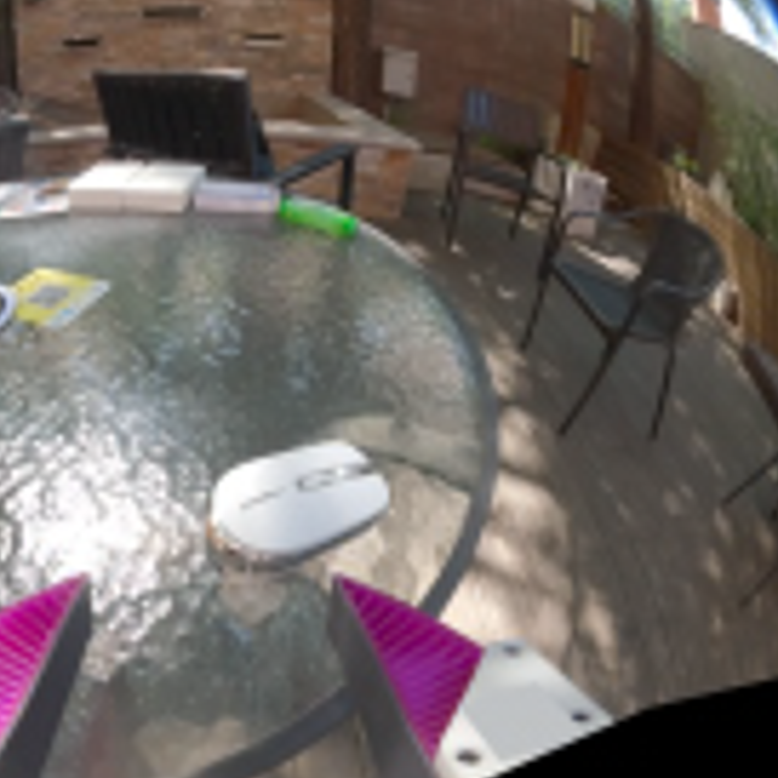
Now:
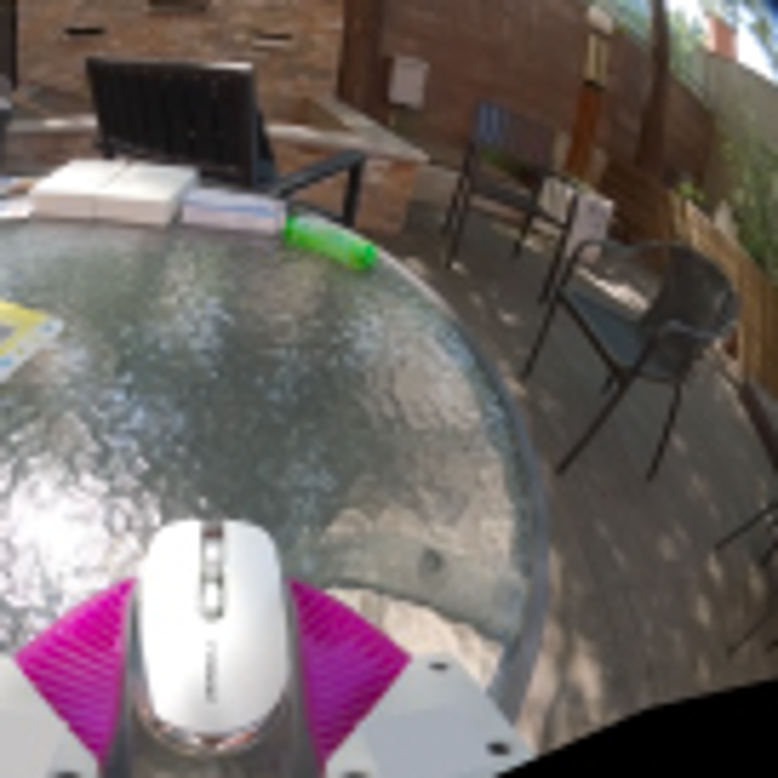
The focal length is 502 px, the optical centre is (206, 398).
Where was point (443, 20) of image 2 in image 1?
[429, 10]
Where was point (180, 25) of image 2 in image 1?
[174, 31]
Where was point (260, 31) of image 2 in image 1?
[252, 32]
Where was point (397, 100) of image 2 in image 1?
[390, 91]
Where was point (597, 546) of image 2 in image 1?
[602, 502]
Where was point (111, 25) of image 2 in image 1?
[107, 35]
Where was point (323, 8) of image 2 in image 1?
[311, 6]
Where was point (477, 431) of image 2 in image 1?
[437, 345]
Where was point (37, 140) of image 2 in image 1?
[46, 150]
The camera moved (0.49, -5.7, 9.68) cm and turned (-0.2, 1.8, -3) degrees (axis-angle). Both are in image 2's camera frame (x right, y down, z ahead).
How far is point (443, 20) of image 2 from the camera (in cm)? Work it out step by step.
Same point in image 1: (429, 10)
Lens distortion: too large to triangulate
Depth by eye ≈ 300.7 cm
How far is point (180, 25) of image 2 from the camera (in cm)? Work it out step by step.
Same point in image 1: (174, 31)
Lens distortion: too large to triangulate
Depth by eye ≈ 306.2 cm
